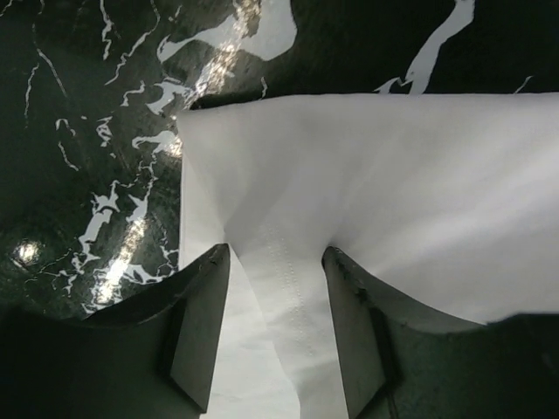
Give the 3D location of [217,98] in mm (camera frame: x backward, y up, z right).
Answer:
(-125, 42, -23)

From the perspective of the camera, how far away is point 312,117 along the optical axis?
12.2 centimetres

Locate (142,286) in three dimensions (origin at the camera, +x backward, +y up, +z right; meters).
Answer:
(-0.179, -0.039, -0.073)

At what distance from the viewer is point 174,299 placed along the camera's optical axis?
8.6 centimetres

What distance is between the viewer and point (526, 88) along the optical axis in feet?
0.362

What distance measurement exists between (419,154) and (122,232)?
0.136 m

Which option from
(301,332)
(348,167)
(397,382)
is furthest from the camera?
(301,332)

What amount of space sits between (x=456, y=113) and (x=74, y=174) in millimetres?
156

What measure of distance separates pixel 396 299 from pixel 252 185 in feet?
0.237

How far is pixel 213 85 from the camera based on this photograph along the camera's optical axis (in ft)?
0.402

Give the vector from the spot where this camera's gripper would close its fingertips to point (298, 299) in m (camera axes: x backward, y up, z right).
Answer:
(-0.017, -0.023, 0.010)

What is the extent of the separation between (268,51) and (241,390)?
0.197m

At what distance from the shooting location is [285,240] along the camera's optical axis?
0.489 feet

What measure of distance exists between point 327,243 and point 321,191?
25mm

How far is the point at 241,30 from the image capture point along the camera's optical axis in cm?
11.2

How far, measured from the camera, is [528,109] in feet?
0.365

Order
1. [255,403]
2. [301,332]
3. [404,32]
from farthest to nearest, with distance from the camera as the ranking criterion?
1. [255,403]
2. [301,332]
3. [404,32]

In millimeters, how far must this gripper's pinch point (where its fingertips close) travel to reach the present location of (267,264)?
10

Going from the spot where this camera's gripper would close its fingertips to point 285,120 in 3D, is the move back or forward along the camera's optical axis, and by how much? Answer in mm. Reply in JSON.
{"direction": "back", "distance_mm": 26}

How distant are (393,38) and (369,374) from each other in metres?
0.099

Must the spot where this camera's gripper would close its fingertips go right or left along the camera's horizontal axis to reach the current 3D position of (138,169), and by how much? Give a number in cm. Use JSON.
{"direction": "left", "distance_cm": 5.9}

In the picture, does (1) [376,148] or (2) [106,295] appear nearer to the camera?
(1) [376,148]

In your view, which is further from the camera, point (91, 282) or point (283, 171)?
point (91, 282)

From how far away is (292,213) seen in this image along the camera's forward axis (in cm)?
14.2

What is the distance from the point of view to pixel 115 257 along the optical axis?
171 millimetres

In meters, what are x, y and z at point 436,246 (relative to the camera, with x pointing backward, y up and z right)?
(-0.143, -0.014, 0.065)

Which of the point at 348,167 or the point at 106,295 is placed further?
the point at 106,295
